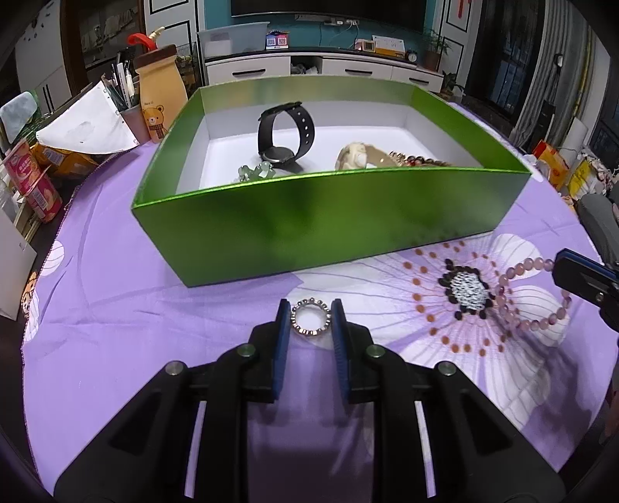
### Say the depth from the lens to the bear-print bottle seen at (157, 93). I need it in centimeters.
I'd say 21.5 cm.

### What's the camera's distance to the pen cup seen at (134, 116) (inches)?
Estimated at 9.1 in.

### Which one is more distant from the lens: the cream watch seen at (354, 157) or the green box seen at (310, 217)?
The more distant is the cream watch.

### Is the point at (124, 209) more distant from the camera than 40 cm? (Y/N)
N

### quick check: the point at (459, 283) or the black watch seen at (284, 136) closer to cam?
The point at (459, 283) is closer to the camera.

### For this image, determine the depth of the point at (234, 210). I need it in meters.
0.099 m from the camera.

